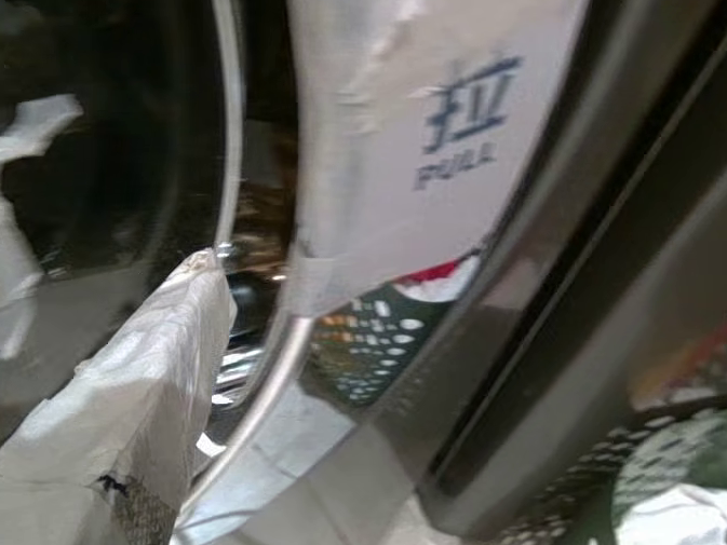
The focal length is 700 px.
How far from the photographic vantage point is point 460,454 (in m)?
0.493

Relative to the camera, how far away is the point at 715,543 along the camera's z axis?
1.812 ft

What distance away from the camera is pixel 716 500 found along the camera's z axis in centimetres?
56.2

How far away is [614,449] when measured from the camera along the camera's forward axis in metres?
0.460

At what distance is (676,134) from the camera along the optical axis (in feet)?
0.786

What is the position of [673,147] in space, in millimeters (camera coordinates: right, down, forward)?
(107, -44, 244)

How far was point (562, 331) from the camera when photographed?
0.340 m

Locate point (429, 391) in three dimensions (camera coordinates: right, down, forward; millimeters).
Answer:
(31, 58, 339)

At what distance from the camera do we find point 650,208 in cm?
26.7

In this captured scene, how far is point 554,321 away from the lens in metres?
0.336

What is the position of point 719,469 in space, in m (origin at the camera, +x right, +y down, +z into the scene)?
(0.297, 0.165, 0.563)

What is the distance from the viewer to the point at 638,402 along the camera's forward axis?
15.75 inches
